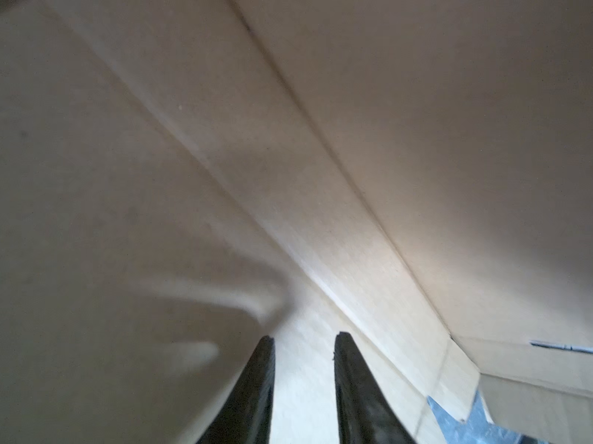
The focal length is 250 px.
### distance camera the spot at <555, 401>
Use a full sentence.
The range from the camera to the spot at <555, 401> is 173mm.

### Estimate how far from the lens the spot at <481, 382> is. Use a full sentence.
Seen from the camera, the spot at <481, 382> lies at a depth of 217mm.

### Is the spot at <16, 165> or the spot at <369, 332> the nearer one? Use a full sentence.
Weighing the spot at <16, 165> against the spot at <369, 332> for camera distance, the nearer is the spot at <16, 165>.

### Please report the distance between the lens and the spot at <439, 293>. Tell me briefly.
The depth of the spot at <439, 293> is 171mm.

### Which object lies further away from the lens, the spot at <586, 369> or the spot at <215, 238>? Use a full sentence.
Given the spot at <586, 369> and the spot at <215, 238>, the farther one from the lens is the spot at <586, 369>.

